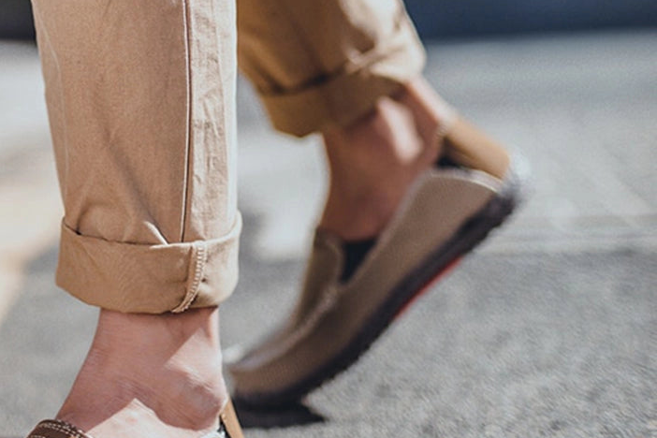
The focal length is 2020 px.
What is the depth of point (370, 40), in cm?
160.9
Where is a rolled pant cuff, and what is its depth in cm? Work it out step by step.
Position in the image: (148, 271)
Edge pixels: (57, 271), (237, 273)
Size in pixels = √((237 - 57)² + (273 - 271)²) = 180 px
Physical size ≈ 11.7 cm
Depth = focal length · physical size / size in pixels = 2020 · 11.7 / 180 = 131.3 cm
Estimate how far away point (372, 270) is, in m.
1.61
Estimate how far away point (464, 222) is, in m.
1.60
